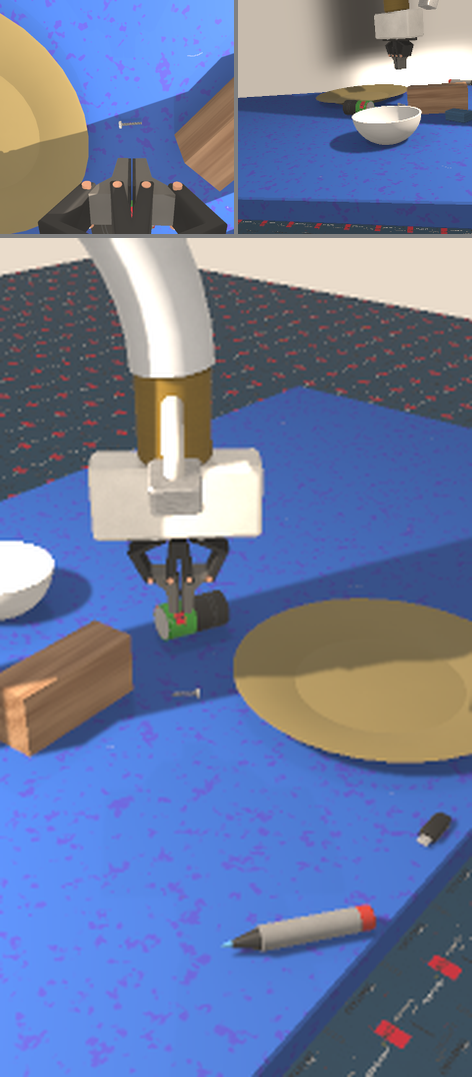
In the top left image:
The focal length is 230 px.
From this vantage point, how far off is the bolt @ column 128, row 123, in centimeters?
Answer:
21.7 cm
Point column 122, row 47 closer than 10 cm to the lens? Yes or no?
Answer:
no
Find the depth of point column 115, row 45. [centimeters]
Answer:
19.8 cm
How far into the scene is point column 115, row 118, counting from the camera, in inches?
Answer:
8.7 in
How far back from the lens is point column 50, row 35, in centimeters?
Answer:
20.0 cm
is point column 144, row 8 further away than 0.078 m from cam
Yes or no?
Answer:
yes
